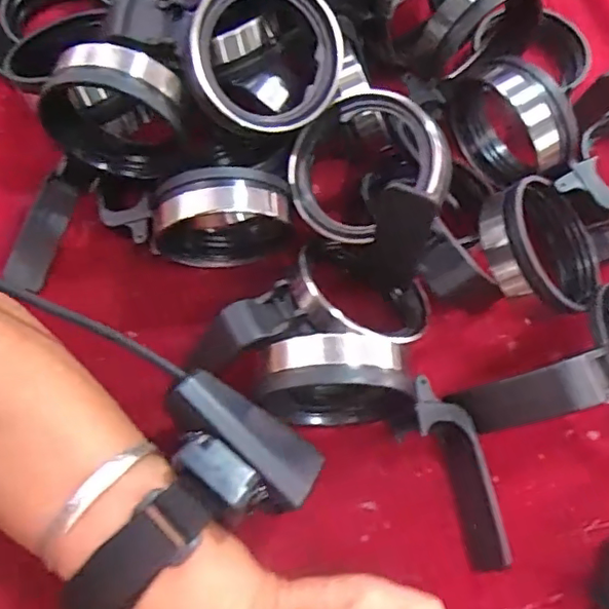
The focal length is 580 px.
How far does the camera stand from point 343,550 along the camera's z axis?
279mm

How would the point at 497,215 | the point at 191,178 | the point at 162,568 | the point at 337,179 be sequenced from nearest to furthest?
the point at 162,568 → the point at 191,178 → the point at 497,215 → the point at 337,179

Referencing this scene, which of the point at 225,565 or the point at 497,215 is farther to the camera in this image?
the point at 497,215

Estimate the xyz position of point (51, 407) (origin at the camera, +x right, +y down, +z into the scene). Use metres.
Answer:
(-0.104, 0.042, 0.235)

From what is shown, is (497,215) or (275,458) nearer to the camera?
(275,458)

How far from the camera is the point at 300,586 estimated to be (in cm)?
24.3

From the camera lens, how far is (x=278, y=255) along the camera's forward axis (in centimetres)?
32.4

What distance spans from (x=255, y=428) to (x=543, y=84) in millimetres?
234

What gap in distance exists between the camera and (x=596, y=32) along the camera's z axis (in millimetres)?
425

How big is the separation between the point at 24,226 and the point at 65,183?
0.036 meters

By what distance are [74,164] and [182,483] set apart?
0.578ft

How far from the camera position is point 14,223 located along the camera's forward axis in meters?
0.324

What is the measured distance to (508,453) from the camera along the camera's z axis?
0.996ft

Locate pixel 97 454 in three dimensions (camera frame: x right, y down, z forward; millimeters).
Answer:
(-84, 60, 234)

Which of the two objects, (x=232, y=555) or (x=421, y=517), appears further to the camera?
(x=421, y=517)

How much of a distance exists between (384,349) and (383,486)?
0.241 ft

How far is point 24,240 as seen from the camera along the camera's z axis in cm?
31.7

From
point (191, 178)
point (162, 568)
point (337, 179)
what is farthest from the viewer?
point (337, 179)

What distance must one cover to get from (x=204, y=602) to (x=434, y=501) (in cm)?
12.1

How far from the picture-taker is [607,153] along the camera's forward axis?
1.221ft

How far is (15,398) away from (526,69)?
29.8 centimetres

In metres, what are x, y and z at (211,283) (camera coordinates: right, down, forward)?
(-0.053, -0.012, 0.325)

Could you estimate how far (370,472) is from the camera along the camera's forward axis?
0.966 ft
